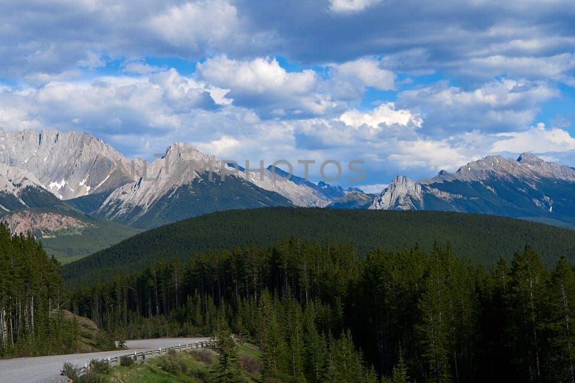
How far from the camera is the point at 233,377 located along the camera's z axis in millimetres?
45702

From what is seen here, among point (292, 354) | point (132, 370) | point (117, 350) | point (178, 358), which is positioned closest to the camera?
point (132, 370)

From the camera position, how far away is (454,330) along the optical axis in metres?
66.6

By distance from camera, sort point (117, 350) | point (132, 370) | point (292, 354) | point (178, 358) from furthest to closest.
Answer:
point (292, 354) > point (117, 350) > point (178, 358) > point (132, 370)

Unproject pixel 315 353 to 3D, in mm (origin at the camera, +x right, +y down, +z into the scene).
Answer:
(3177, 19123, 73628)

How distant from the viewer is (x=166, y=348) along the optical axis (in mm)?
58481

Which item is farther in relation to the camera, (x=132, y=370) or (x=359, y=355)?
(x=359, y=355)

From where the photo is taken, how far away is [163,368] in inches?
1875

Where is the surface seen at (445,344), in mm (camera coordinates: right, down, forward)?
(16070, 15754, 65649)

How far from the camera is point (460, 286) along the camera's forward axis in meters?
71.3

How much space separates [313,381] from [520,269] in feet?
89.6

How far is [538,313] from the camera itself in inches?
2112

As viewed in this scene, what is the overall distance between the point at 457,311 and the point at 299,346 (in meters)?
20.1

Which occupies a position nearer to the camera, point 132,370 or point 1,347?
point 132,370

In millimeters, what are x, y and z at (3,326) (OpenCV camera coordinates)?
(-35856, 17116, 74801)

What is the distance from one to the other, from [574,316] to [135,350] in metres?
39.2

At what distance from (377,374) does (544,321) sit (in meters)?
33.5

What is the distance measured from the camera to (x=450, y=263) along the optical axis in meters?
80.5

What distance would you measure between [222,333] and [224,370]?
2879 millimetres

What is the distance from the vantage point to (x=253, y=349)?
80611mm

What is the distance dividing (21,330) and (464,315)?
5185 cm

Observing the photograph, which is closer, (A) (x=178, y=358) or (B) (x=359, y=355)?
(A) (x=178, y=358)

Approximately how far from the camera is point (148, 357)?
49803 mm
